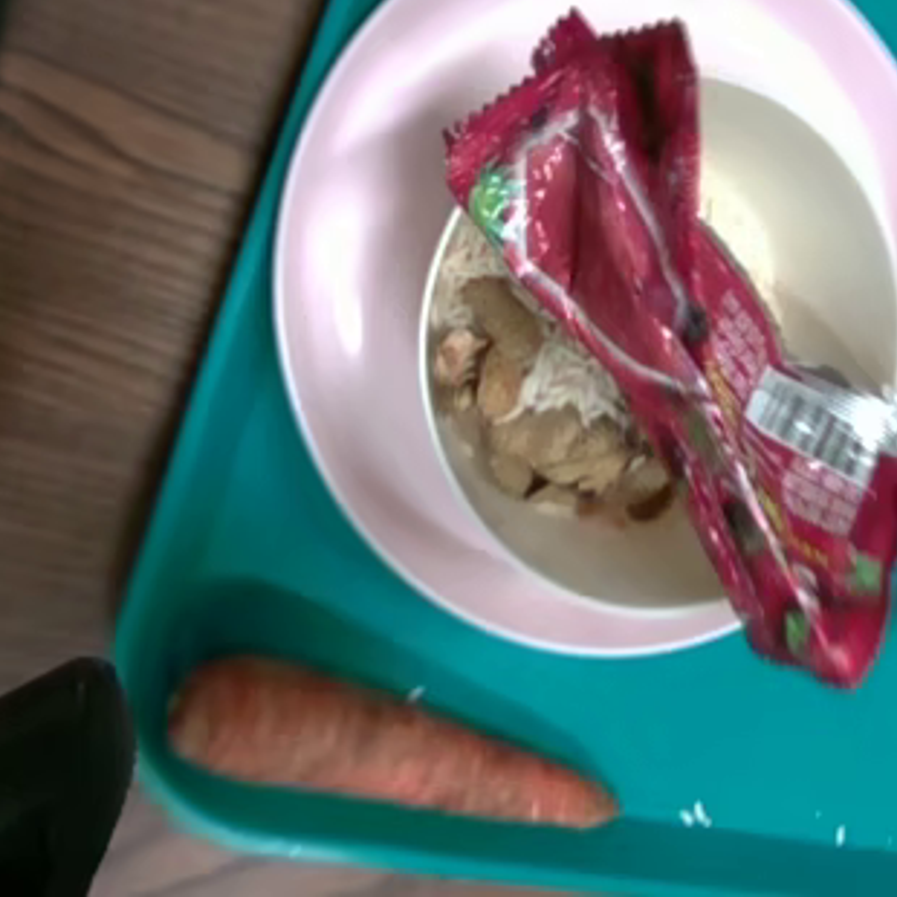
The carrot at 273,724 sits 20.5 cm from the camera.
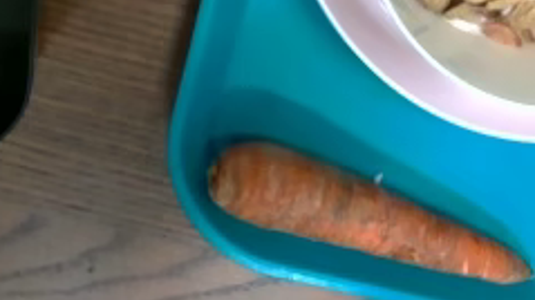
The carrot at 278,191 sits 22.9 cm from the camera.
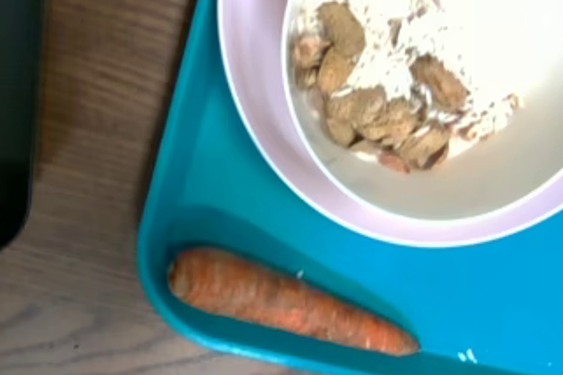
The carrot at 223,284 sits 23.1 cm from the camera.
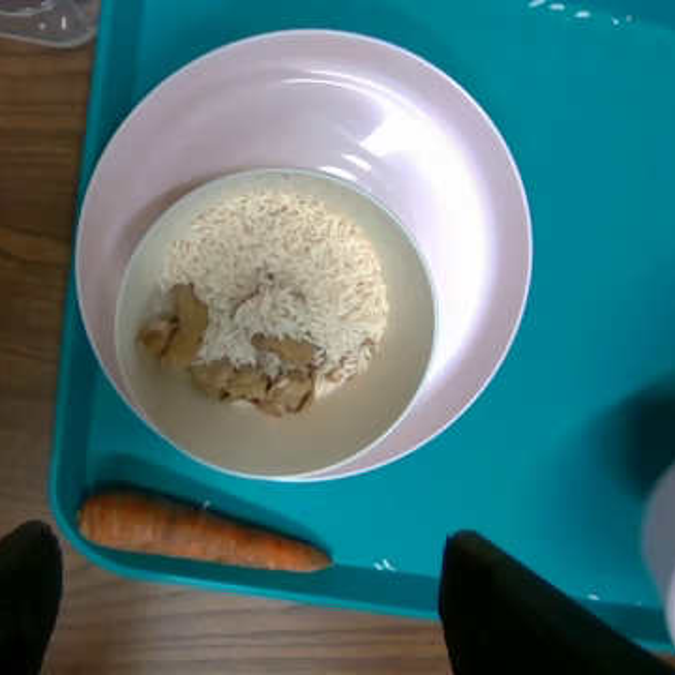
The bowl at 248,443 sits 25.9 cm from the camera.
